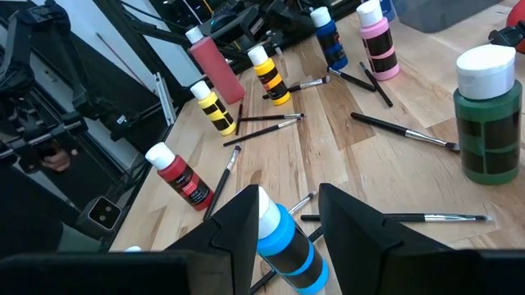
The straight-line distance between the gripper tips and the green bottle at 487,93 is 0.139 meters.
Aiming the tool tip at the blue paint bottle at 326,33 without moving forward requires 0.080 meters to the right and 0.078 meters up.
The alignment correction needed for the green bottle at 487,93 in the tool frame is 0.120 meters to the right and 0.031 meters up.
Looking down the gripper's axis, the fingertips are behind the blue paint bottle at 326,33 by 0.352 meters.
